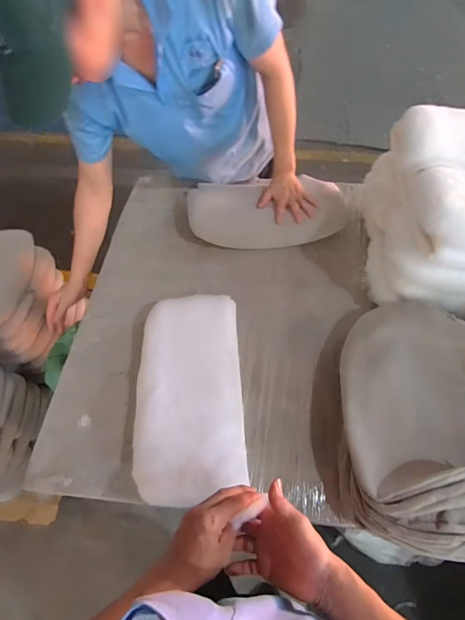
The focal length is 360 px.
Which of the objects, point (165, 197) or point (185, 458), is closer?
point (185, 458)

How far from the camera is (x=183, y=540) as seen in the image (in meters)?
0.43

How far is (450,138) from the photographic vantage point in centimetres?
86.7

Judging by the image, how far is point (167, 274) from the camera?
3.290 feet

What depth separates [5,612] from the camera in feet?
3.87

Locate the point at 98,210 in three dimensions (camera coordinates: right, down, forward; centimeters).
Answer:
(-37.7, -27.0, 103.3)

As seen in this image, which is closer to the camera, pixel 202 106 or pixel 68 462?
pixel 68 462

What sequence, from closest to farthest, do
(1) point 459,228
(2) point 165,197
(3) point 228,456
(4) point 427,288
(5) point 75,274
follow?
(3) point 228,456 → (1) point 459,228 → (4) point 427,288 → (5) point 75,274 → (2) point 165,197

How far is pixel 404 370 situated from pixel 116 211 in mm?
1064

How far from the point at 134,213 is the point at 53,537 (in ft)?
4.14

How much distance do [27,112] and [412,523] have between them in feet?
2.94

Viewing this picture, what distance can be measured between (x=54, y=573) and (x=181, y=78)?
5.400 feet

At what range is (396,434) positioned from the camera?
66.1 centimetres

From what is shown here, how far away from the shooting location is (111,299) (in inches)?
37.52

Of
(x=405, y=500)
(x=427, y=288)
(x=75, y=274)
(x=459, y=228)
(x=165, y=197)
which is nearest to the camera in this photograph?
(x=405, y=500)

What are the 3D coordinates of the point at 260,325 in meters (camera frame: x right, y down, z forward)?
(0.069, 0.043, 0.886)

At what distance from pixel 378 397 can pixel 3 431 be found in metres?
1.15

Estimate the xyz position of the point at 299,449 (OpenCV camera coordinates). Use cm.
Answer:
(13.7, 28.6, 69.3)

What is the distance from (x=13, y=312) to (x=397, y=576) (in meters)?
1.67

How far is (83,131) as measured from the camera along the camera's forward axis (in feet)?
2.83

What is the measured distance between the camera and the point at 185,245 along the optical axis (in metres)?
1.06

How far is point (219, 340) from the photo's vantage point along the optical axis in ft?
2.62

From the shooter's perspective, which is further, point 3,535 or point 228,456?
point 3,535
